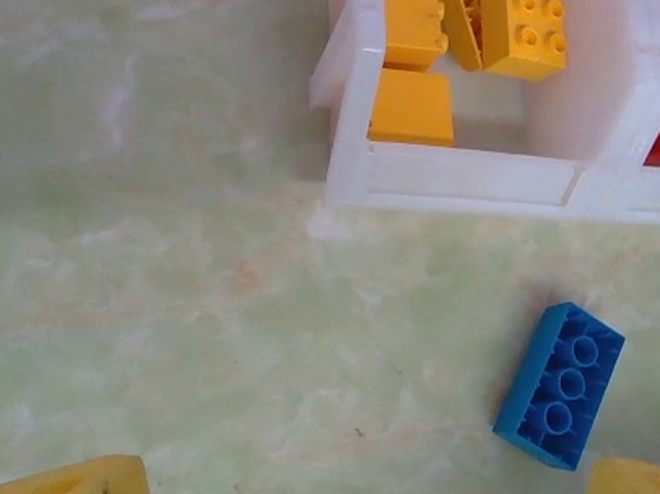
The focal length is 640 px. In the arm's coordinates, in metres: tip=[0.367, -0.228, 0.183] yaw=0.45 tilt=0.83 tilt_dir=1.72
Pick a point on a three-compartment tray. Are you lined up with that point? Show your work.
Three-compartment tray: at (490, 177)
Spot straight below the gripper: (234, 434)
Offset right in the image ~ 0.090 m
Offset up in the image ~ 0.102 m
Image right, in the arm's axes = (cos(yaw), sin(yaw)) = (cos(0.45), sin(0.45)) = (0.900, 0.435)
Image up, in the arm's axes = (-sin(yaw), cos(yaw)) = (-0.435, 0.900)
Move = offset right * image right + offset up * image up = 0.090 * (0.900, 0.435) + 0.102 * (-0.435, 0.900) = (0.037, 0.131) m
Target = tip + move = (0.367, -0.228) + (0.037, 0.131) = (0.404, -0.097) m
Distance to move = sqrt(0.037**2 + 0.131**2) = 0.136 m
Lined up (within 0.02 m)? 0.136 >= 0.02, so no
